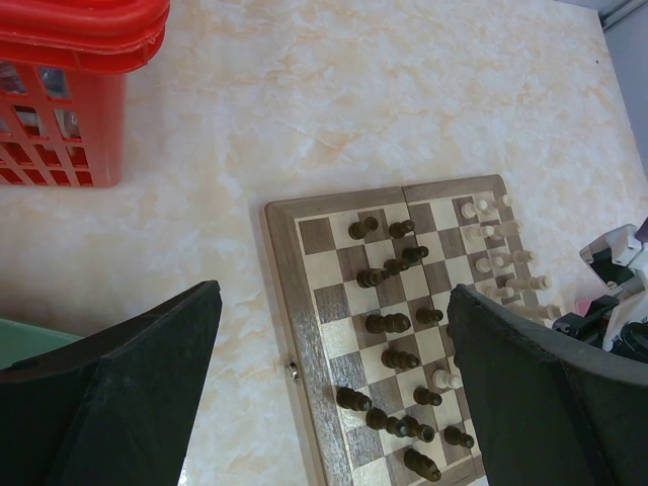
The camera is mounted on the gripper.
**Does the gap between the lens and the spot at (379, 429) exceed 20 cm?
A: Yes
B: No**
A: Yes

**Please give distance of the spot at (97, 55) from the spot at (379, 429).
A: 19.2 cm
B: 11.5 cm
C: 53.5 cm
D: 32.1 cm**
D: 32.1 cm

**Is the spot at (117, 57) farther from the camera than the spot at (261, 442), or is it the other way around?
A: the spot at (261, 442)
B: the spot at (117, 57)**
A: the spot at (261, 442)

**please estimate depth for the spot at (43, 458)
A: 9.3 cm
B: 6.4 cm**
B: 6.4 cm

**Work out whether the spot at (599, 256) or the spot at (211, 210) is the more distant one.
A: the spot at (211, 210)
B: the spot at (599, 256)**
A: the spot at (211, 210)

